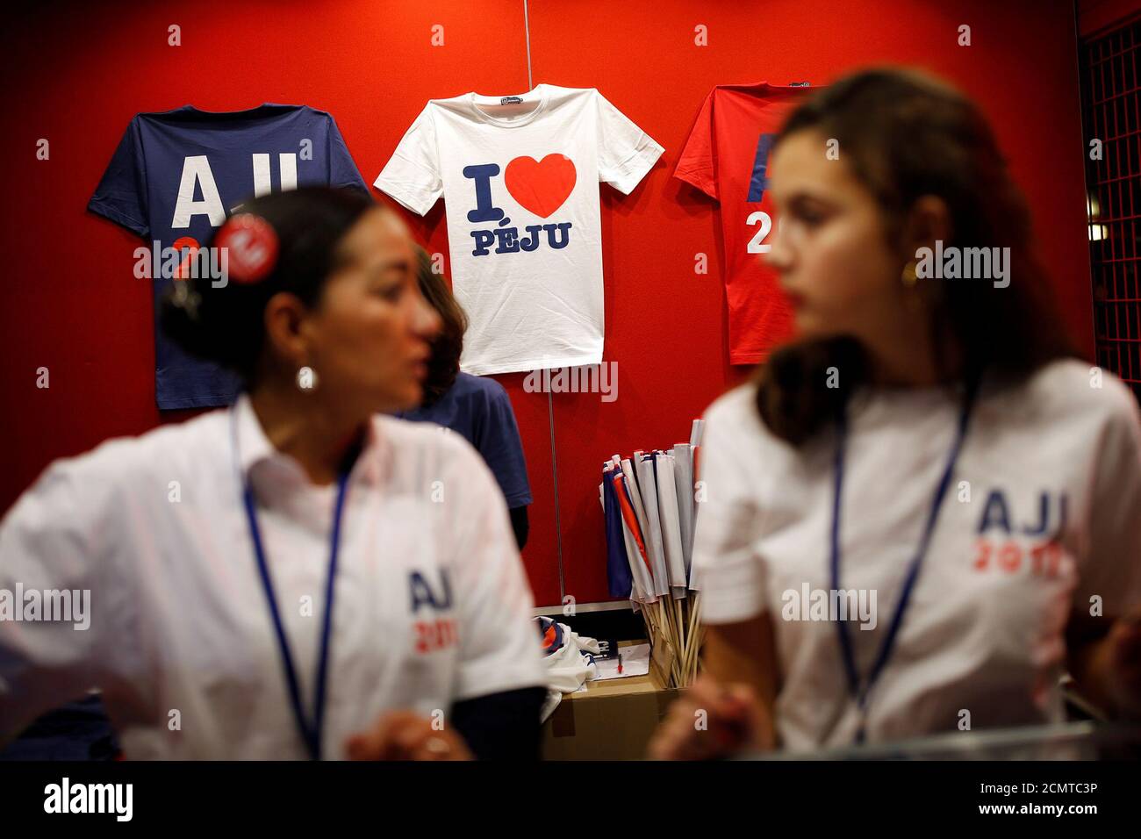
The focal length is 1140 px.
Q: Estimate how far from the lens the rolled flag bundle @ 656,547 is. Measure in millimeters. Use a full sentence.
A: Relative to the camera, the rolled flag bundle @ 656,547 sits at a depth of 1974 millimeters.
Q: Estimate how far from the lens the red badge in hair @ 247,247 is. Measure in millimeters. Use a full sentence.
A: Relative to the camera, the red badge in hair @ 247,247 sits at a depth of 1042 millimeters.
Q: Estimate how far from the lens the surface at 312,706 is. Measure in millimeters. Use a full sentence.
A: Relative to the camera, the surface at 312,706 sits at a depth of 1094 millimeters.
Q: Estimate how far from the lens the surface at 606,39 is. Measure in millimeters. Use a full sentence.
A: Relative to the camera, the surface at 606,39 sits at a depth of 2401 millimeters.
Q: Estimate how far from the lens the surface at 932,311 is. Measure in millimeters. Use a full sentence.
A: Relative to the camera, the surface at 932,311 sits at a depth of 1111 millimeters.
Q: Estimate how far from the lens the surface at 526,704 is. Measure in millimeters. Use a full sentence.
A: Relative to the camera, the surface at 526,704 sits at a depth of 1139 millimeters.
